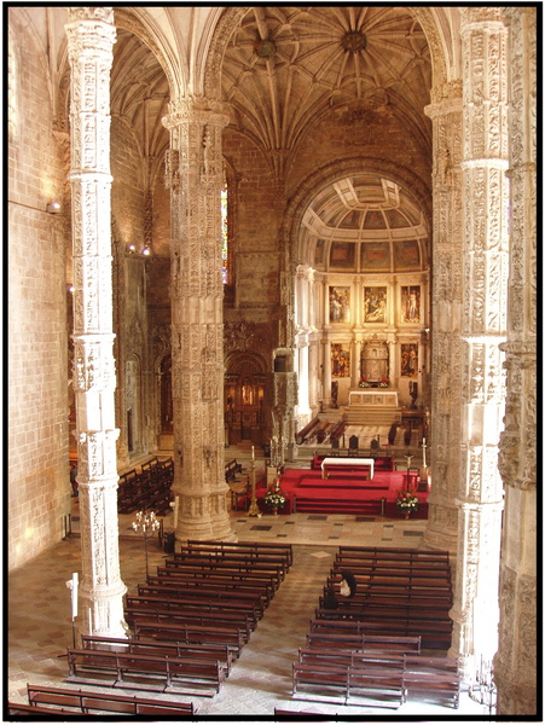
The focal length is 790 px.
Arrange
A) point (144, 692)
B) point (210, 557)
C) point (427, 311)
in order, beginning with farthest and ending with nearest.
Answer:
point (427, 311) → point (210, 557) → point (144, 692)

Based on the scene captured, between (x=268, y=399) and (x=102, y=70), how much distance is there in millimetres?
22685

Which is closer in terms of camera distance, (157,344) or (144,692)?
(144,692)

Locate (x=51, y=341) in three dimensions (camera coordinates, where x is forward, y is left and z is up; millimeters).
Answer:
(21719, 6085, 582)

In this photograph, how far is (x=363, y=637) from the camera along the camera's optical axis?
13.1 m

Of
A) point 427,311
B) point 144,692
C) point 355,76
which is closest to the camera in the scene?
point 144,692

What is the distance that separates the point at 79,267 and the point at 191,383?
7.31m

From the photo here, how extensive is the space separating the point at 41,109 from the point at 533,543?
18.5 metres

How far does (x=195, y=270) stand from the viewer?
19906 millimetres

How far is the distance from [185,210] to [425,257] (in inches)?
1009

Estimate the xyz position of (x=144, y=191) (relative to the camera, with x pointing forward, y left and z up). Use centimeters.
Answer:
(3447, 559, 747)

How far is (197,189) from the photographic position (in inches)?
786

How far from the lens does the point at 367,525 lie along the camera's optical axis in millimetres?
23250

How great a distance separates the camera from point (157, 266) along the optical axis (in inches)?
1355

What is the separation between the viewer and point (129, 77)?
2939 cm

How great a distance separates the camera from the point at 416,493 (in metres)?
25.5

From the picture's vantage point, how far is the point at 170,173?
66.6 feet

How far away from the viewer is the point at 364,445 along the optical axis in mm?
35469

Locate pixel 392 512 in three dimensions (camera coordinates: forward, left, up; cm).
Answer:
(2431, -369, -463)

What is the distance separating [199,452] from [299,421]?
60.2ft

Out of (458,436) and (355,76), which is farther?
(355,76)

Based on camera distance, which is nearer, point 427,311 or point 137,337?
point 137,337

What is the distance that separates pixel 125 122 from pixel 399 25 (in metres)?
11.3
